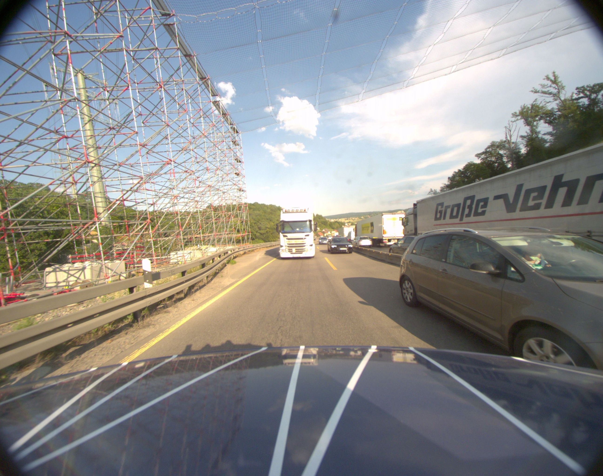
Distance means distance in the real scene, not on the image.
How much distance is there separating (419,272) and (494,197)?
8996 millimetres

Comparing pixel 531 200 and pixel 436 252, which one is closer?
pixel 436 252

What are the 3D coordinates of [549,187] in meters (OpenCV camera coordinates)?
(8.64, -1.85, 7.42)

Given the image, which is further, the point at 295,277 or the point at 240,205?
the point at 240,205

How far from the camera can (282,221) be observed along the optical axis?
14.6m

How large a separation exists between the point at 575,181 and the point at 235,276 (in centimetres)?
1243

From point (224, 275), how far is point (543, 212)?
1271cm

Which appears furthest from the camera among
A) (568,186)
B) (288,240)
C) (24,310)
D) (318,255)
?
(318,255)

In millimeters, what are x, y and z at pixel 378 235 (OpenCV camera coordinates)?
(9119, -619, 25317)

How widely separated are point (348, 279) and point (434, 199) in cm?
1022

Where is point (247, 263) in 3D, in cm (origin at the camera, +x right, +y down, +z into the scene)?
(-371, 155, 1427)

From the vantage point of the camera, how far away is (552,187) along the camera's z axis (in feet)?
24.0

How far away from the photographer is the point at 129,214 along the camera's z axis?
1468cm

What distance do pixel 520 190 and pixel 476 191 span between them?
2147 millimetres

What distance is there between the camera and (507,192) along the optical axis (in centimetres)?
901

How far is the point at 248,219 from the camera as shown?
29.8 meters

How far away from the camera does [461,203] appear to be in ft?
38.1

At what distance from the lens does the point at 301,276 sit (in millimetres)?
9207

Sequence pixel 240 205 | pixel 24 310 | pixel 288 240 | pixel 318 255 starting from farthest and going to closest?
pixel 240 205, pixel 318 255, pixel 288 240, pixel 24 310

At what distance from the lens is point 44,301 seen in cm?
564

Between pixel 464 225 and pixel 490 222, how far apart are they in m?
1.72

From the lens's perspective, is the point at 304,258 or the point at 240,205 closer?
the point at 304,258

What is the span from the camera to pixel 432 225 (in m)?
14.4
